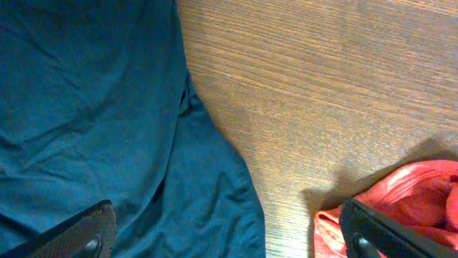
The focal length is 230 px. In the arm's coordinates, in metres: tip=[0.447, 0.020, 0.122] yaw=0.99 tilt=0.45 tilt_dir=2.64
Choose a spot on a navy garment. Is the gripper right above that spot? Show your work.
Navy garment: pixel (110, 136)
Spot straight below the gripper: (233, 167)
Gap right in the image ≈ -0.109 m
Gap up in the image ≈ 0.026 m
Image right, in the arm's axes = (cos(yaw), sin(yaw)) = (cos(0.99), sin(0.99)) = (0.549, 0.836)
Image up, in the arm's axes = (-sin(yaw), cos(yaw)) = (-0.836, 0.549)
Move = gap right * image right + gap up * image up = -0.109 * (0.549, 0.836) + 0.026 * (-0.836, 0.549) = (-0.082, -0.077) m
Target = tip + move = (0.447, 0.020) + (-0.082, -0.077) = (0.365, -0.057) m
Distance to move = sqrt((-0.082)^2 + (-0.077)^2) = 0.112 m
Lined up (within 0.02 m)? 0.112 >= 0.02, so no
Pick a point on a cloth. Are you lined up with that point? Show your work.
Cloth: pixel (413, 196)
Spot straight below the gripper: (233, 167)
Gap right in the image ≈ 0.169 m
Gap up in the image ≈ -0.028 m
Image right, in the arm's axes = (cos(yaw), sin(yaw)) = (cos(0.99), sin(0.99)) = (0.549, 0.836)
Image up, in the arm's axes = (-sin(yaw), cos(yaw)) = (-0.836, 0.549)
Move = gap right * image right + gap up * image up = 0.169 * (0.549, 0.836) + (-0.028) * (-0.836, 0.549) = (0.116, 0.126) m
Target = tip + move = (0.447, 0.020) + (0.116, 0.126) = (0.563, 0.146) m
Distance to move = sqrt(0.116^2 + 0.126^2) = 0.171 m
Lined up (within 0.02 m)? 0.171 >= 0.02, so no
